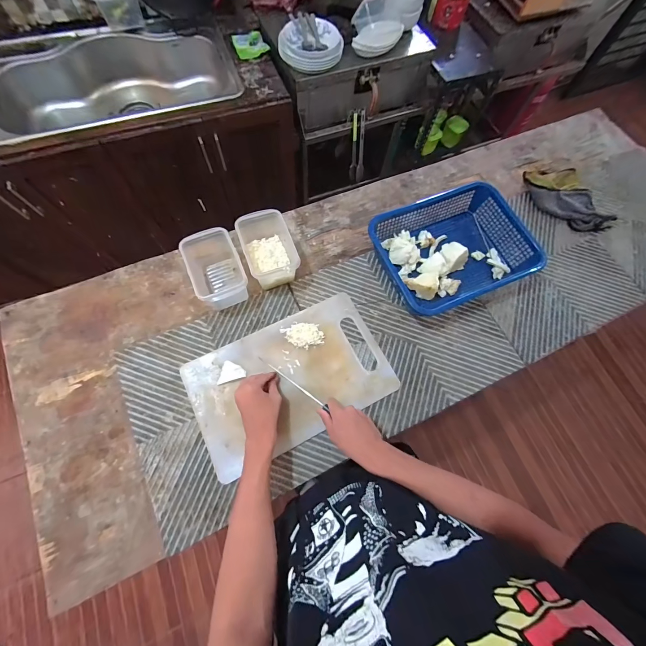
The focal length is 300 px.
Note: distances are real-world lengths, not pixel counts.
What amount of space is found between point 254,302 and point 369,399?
33.1 centimetres

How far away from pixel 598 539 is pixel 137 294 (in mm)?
850

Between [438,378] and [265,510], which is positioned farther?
[438,378]

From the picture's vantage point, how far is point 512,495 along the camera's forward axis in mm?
1450

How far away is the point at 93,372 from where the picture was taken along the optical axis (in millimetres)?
621

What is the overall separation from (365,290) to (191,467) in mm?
512

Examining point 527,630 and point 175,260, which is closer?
point 527,630

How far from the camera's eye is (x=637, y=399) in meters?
1.668

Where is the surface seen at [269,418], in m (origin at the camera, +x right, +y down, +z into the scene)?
(-0.093, 0.166, 0.516)

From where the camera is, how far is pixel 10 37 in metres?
1.058

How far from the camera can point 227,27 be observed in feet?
3.869

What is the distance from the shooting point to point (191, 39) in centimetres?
118.2

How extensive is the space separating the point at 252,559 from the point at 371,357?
1.313ft

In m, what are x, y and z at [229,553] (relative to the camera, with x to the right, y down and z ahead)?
(-0.123, 0.306, 0.395)

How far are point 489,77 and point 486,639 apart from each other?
5.714 ft

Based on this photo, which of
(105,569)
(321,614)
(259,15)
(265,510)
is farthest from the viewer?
(259,15)

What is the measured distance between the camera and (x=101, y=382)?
2.025 ft

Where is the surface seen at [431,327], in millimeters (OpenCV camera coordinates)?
(247, 11, 676)

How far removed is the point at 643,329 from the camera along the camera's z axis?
1.703m

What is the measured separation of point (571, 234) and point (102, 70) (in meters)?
1.758

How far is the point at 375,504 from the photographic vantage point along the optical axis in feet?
1.388

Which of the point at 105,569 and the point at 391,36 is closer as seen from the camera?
the point at 105,569

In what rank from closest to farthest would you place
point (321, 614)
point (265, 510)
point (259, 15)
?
point (321, 614)
point (265, 510)
point (259, 15)
